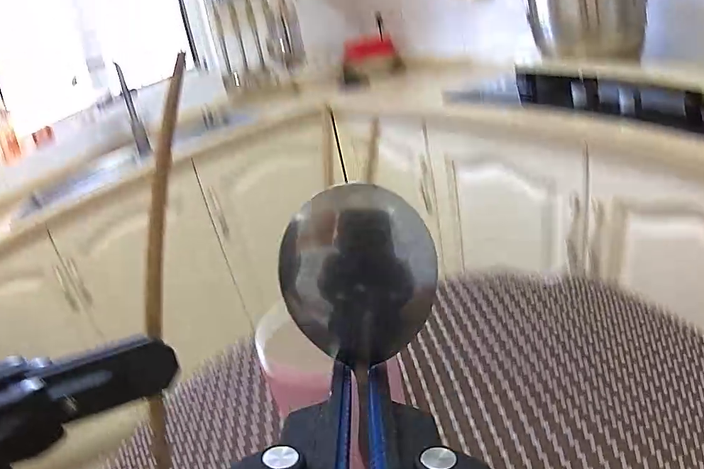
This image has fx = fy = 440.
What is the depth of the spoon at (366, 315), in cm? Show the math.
Real size ≈ 3.8 cm
Opposite edges: (313, 343), (436, 280)
Apparent size = √((436 - 313)² + (343 - 280)²) = 138 px
Depth = focal length × real size / apparent size = 440 × 3.8 / 138 = 12.1 cm
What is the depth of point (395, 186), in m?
1.147
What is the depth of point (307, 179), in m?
1.272
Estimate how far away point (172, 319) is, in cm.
116.2
